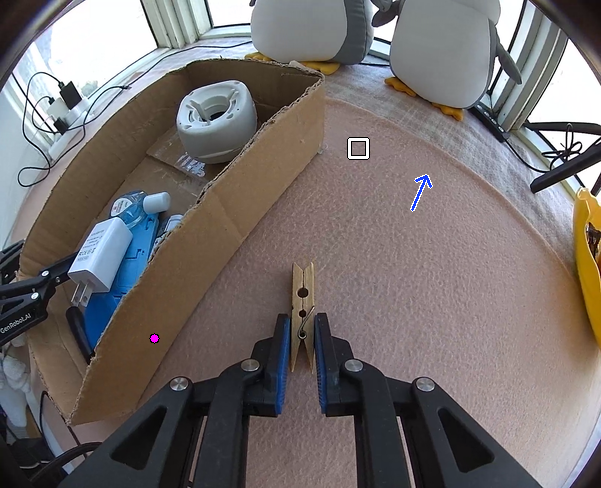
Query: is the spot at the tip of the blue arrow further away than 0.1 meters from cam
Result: Yes.
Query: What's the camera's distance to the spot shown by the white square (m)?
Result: About 0.168 meters.
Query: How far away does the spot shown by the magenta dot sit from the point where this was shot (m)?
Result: About 0.099 meters.
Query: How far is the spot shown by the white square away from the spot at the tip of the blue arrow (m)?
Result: About 0.060 meters.
